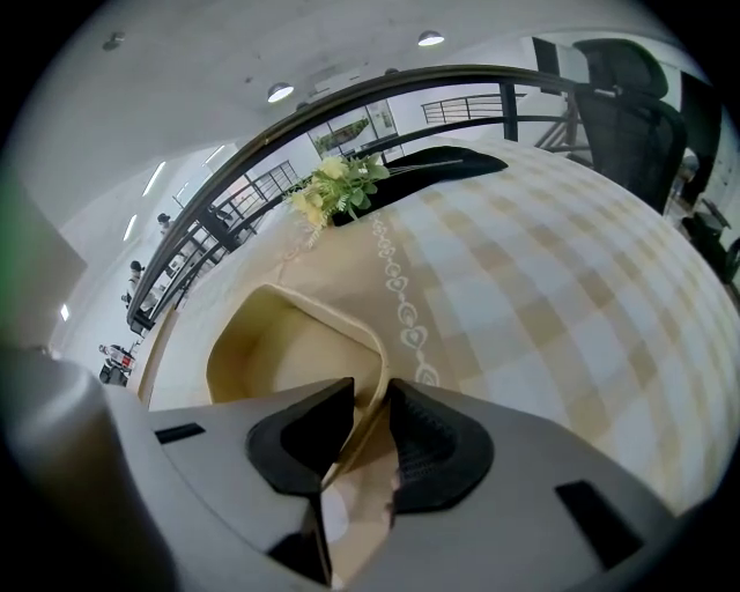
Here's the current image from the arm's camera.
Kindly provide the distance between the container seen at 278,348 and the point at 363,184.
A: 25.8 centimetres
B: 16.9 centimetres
A
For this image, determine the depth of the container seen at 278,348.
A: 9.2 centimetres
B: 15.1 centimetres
B
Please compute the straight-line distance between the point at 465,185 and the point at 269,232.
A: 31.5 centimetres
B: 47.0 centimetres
B
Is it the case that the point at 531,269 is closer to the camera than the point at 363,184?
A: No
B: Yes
B
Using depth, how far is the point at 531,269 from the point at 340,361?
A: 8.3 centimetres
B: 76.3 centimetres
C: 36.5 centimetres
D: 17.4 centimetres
D
